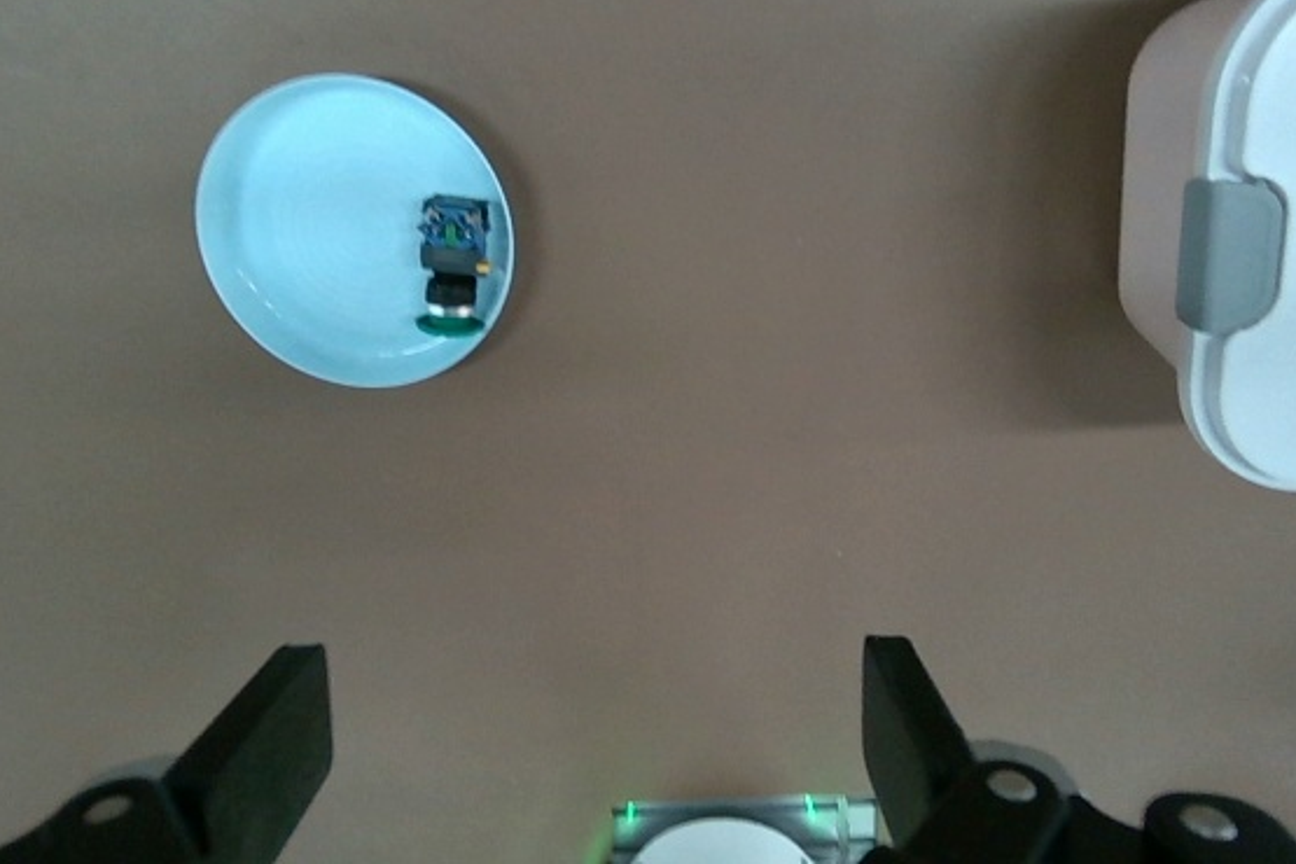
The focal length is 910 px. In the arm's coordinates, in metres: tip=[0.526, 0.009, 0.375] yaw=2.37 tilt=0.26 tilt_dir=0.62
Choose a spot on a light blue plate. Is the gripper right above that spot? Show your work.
Light blue plate: pixel (321, 173)
Spot straight below the gripper: (669, 198)
Offset right in the picture ≈ -0.203 m
Offset up in the picture ≈ 0.018 m
Picture right, in the arm's axes = (cos(yaw), sin(yaw)) = (cos(2.37), sin(2.37)) = (-0.717, 0.697)
Picture up, in the arm's axes = (-sin(yaw), cos(yaw)) = (-0.697, -0.717)
Move = offset right × picture right + offset up × picture up = -0.203 × (-0.717, 0.697) + 0.018 × (-0.697, -0.717) = (0.133, -0.154) m
Goal = tip + move = (0.526, 0.009) + (0.133, -0.154) = (0.659, -0.145) m
Distance to move = √(0.133² + (-0.154)²) = 0.203 m
Lined up (within 0.02 m)? 0.203 ≥ 0.02, so no
